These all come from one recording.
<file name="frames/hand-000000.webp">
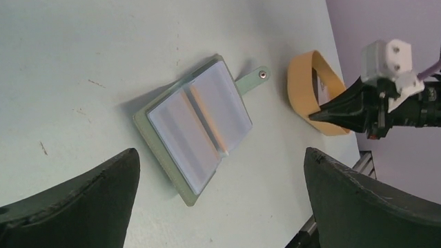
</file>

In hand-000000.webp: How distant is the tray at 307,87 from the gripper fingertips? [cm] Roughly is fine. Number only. 31
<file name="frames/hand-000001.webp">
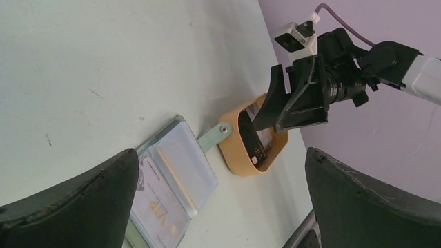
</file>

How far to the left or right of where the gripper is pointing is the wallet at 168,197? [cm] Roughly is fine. 6 left
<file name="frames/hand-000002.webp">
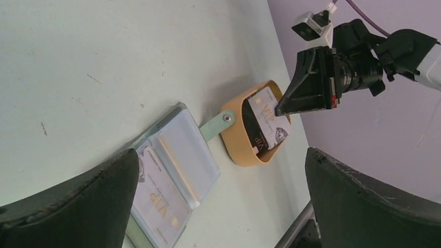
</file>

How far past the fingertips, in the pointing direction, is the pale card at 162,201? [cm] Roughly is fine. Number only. 4
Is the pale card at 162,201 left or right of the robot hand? left
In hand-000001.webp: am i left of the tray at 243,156 Yes.
